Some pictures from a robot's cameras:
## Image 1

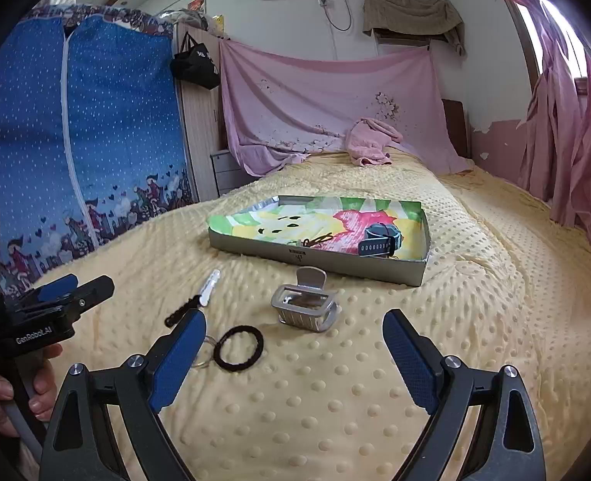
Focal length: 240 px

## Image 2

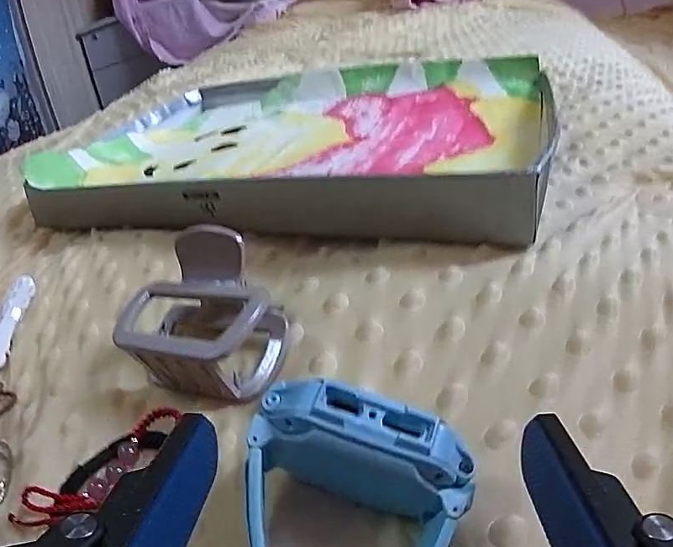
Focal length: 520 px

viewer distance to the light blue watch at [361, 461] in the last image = 111 millimetres
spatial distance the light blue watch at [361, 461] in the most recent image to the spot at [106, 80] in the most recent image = 1655 millimetres
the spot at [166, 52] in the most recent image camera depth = 1327 millimetres
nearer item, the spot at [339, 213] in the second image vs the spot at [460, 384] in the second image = The spot at [460, 384] in the second image
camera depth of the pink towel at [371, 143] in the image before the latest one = 1198 millimetres
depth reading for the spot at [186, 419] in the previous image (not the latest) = 133 millimetres
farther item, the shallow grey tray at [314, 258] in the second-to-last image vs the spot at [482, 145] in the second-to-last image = The spot at [482, 145] in the second-to-last image
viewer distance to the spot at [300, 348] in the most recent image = 189 millimetres
